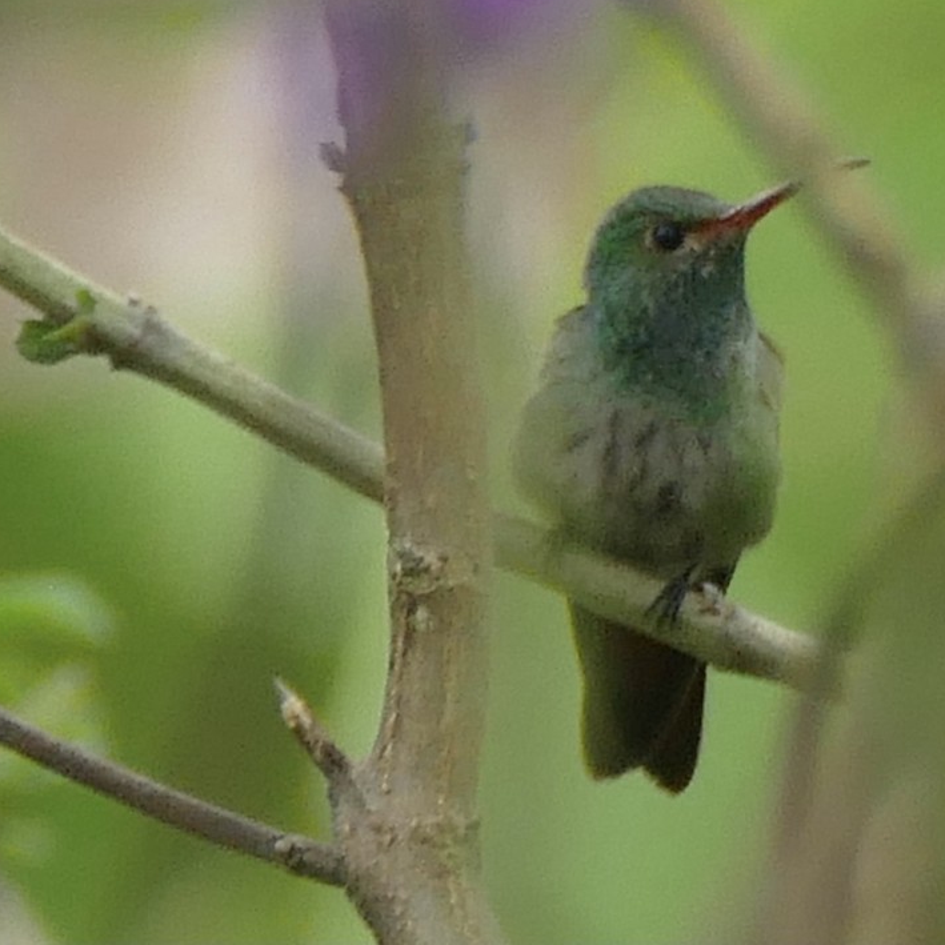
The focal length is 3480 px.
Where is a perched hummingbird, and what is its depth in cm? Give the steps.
Position in the image: (659, 451)
Opposite edges: (629, 768), (677, 188)
Size in the image = sqrt((677 - 629)^2 + (768 - 188)^2) = 582 px
Physical size: about 8.3 cm
Depth = focal length * physical size / size in the image = 3480 * 8.3 / 582 = 49.6 cm
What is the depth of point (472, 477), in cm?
29.7
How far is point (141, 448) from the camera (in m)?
0.595
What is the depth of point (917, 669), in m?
0.215
